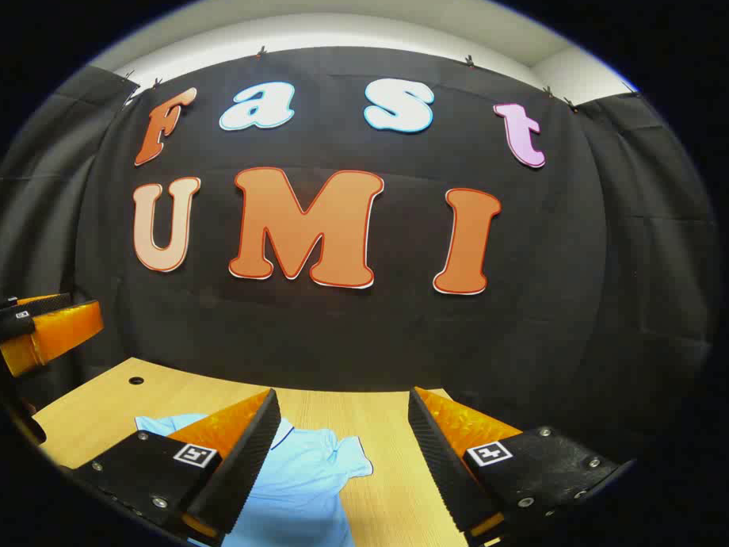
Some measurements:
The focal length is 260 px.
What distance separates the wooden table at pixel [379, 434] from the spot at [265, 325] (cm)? My estimate is 40.7 cm.
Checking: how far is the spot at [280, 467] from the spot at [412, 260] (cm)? Estimated: 56.4 cm.
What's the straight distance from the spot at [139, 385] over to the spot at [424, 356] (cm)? Looks like 82.2 cm.
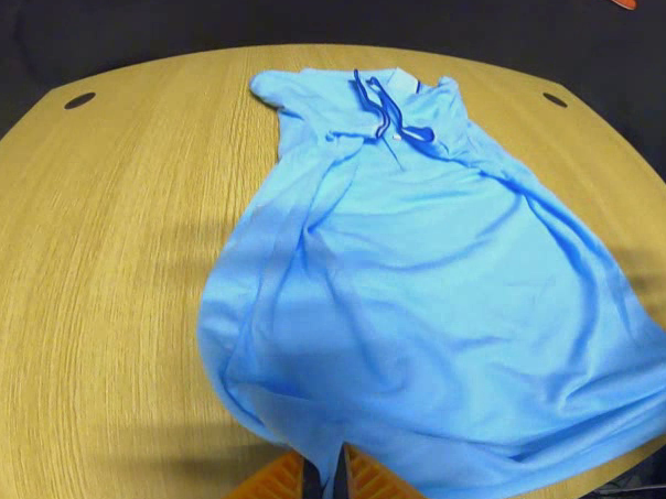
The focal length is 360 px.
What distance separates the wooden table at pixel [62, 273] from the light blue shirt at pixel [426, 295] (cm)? My estimate is 27.4 cm.
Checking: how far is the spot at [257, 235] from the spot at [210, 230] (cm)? Estimated: 4.5 cm.
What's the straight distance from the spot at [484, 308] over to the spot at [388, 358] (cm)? Looks like 8.4 cm.
